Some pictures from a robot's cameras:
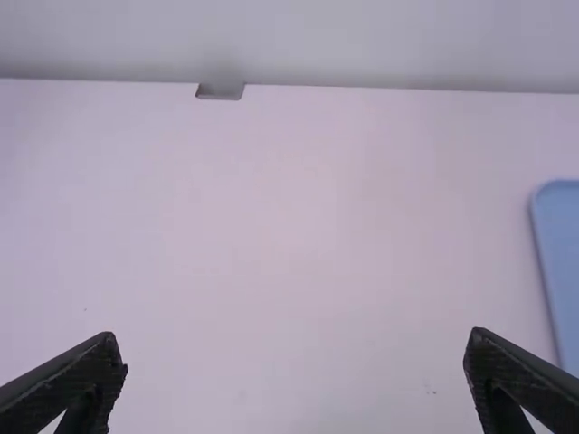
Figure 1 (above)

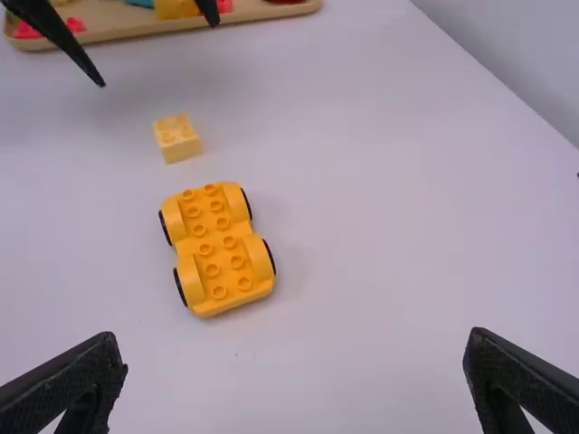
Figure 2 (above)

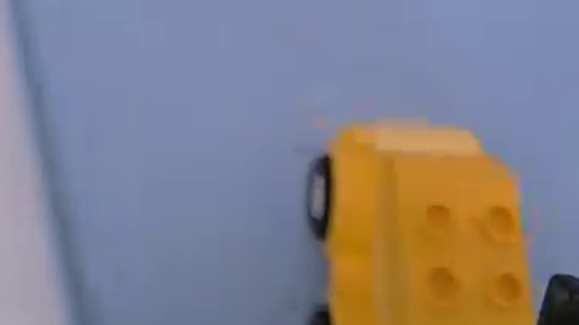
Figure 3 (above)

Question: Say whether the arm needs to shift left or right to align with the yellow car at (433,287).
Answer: Right, no doubt.

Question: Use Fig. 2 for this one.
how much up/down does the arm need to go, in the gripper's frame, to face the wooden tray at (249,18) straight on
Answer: Should be 10.8 cm up.

